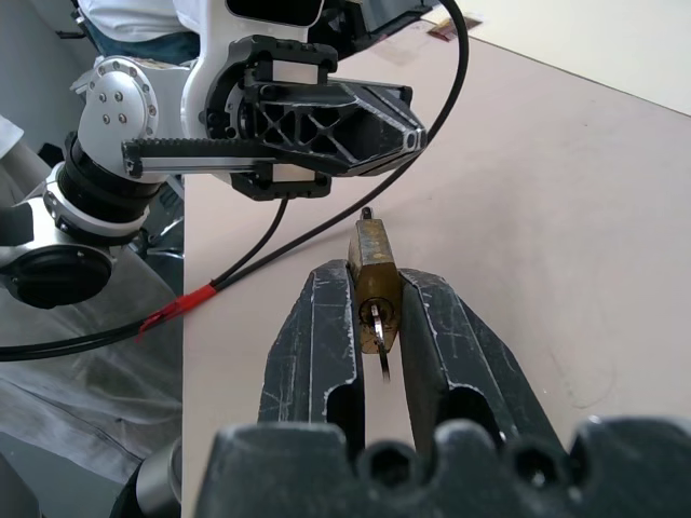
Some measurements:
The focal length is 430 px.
Prompt: How far away does the brass padlock near <374, 284> sit from the point where this was shot? (Unit: m) Use a full sentence.
Response: Measured from the camera, the brass padlock near <374, 284> is 0.091m away.

Prompt: The spot at <157, 315> closer than the key near <378, 321>? Reply YES or NO.
Response: NO

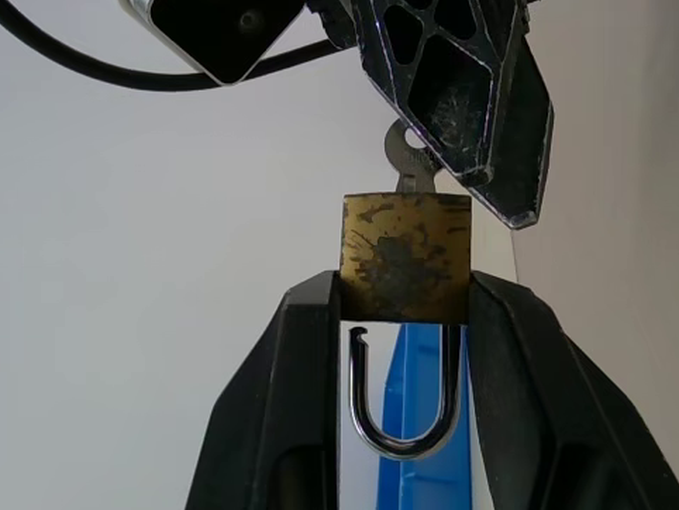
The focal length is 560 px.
Prompt: How far away does the spot at <257, 11> sit from the point where this was shot? (Unit: m) Use a full sentence.
Response: Measured from the camera, the spot at <257, 11> is 0.165m away.

Prompt: The spot at <623, 450> closer than the spot at <462, 252>? Reply YES or NO.
Response: YES

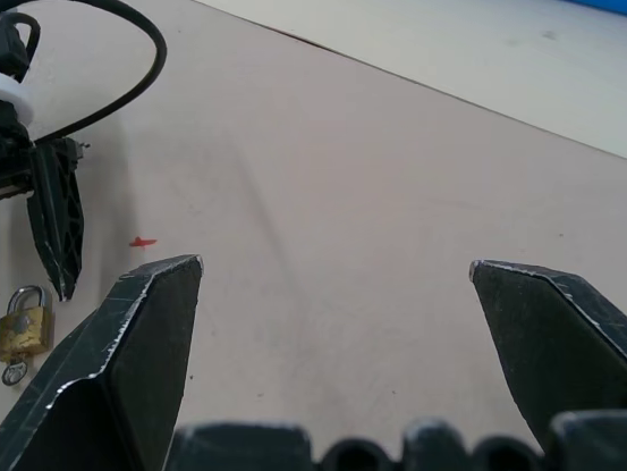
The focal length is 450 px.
Prompt: How far away does the padlock near <22, 328> sit from the point where this was shot? (Unit: m) Use a full sentence.
Response: Measured from the camera, the padlock near <22, 328> is 0.214m away.

Prompt: The spot at <536, 396> closer than the spot at <5, 270>? Reply YES or NO.
Response: YES

